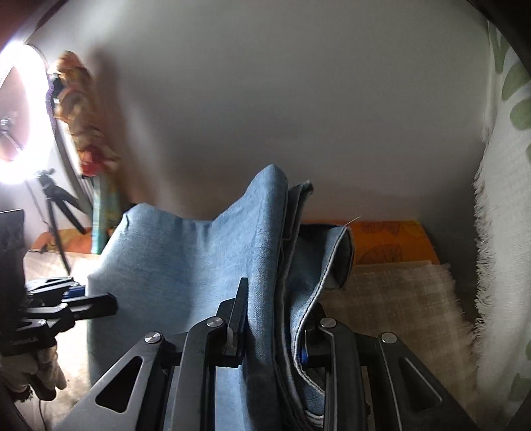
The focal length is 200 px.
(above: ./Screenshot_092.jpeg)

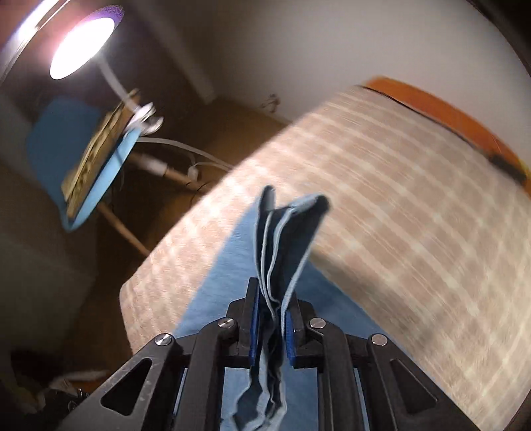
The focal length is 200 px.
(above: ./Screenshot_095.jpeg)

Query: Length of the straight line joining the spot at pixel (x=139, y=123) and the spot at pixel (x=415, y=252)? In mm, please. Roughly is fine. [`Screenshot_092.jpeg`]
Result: Best guess: 416 mm.
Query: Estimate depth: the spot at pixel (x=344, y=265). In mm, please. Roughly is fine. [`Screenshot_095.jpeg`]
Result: Its depth is about 155 mm.
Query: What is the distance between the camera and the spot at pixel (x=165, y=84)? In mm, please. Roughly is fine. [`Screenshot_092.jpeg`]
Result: About 169 mm.
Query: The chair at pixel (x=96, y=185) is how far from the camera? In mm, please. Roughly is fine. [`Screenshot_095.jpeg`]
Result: About 388 mm.
